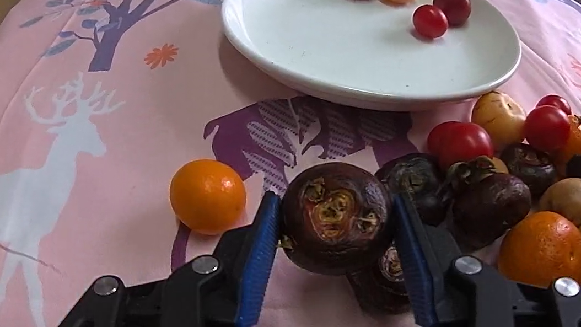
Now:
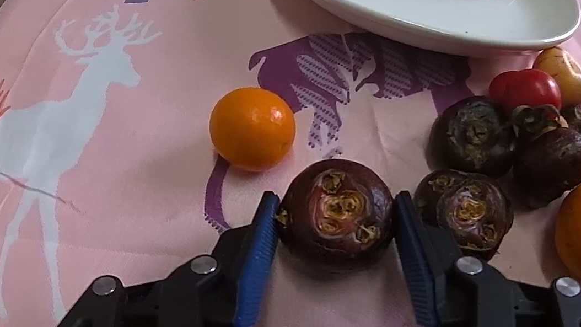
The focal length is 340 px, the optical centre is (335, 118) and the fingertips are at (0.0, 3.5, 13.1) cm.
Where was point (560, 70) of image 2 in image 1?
[497, 114]
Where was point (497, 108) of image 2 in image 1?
[433, 162]
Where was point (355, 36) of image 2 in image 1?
[301, 100]
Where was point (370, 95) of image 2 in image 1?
[315, 157]
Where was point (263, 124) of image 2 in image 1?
[215, 193]
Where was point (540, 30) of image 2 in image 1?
[479, 75]
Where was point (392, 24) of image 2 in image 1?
[333, 90]
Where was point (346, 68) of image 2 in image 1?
[293, 131]
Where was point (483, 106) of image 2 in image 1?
[421, 161]
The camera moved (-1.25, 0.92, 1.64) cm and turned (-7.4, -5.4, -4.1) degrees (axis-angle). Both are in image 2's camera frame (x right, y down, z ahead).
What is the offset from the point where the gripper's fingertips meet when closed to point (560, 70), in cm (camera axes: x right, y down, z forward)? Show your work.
Match in image 1: (497, 114)
Lens distortion: too large to triangulate
Depth by eye ~ 16.7 cm
Right of the camera ~ 13.3 cm
Down from the camera ~ -2.8 cm
Offset = (right, down, depth) - fingertips = (13.3, -2.8, 16.7) - (0.0, 3.5, 13.1) = (13.3, -6.3, 3.6) cm
Is that point where the fingertips would close? no
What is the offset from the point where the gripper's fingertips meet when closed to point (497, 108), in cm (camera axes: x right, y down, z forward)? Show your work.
Match in image 1: (433, 162)
Lens distortion: too large to triangulate
Depth by eye ~ 15.3 cm
Right of the camera ~ 7.9 cm
Down from the camera ~ -0.4 cm
Offset = (right, down, depth) - fingertips = (7.9, -0.4, 15.3) - (0.0, 3.5, 13.1) = (7.9, -3.9, 2.2) cm
Is that point where the fingertips would close? no
